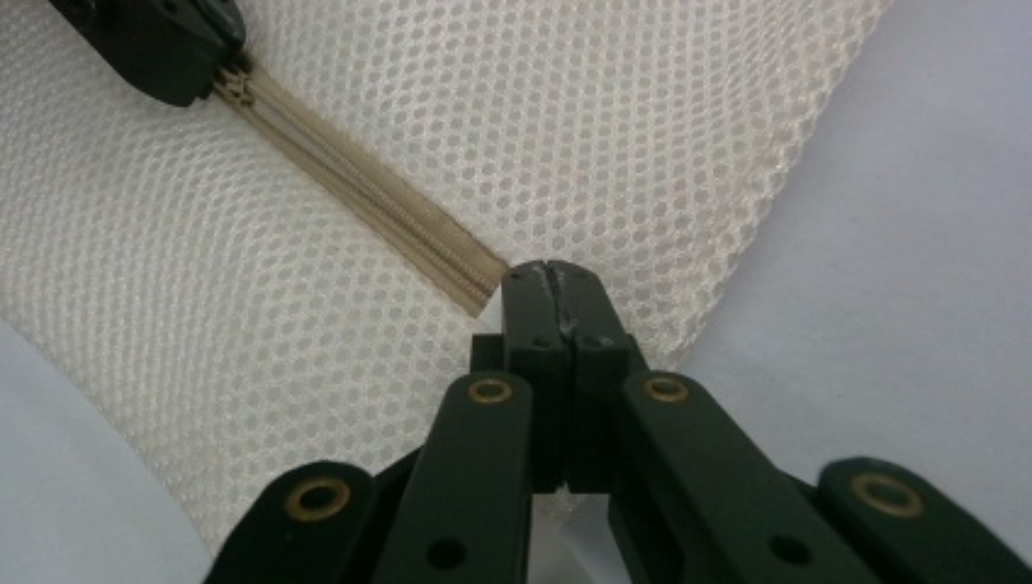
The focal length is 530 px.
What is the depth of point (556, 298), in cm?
8.7
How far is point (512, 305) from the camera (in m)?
0.085
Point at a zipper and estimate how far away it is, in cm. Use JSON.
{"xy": [402, 215], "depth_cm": 11.0}
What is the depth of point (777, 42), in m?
0.105
